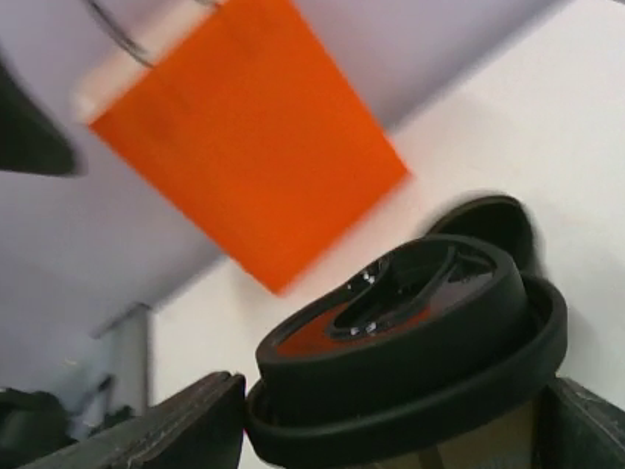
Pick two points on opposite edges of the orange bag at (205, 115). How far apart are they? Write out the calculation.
Actual span: about 20.3 cm
Edge pixels: (141, 174), (305, 25)
Apparent span = sqrt((305 - 141)^2 + (174 - 25)^2) = 222 px
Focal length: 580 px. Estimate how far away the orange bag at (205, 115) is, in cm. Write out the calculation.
Depth = focal length * actual span / apparent span = 580 * 20.3 / 222 = 53.0 cm
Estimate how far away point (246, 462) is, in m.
0.533
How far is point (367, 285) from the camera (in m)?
0.166
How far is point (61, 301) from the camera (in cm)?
78.3
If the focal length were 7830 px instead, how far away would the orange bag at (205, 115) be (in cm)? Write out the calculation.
Depth = focal length * actual span / apparent span = 7830 * 20.3 / 222 = 716.0 cm
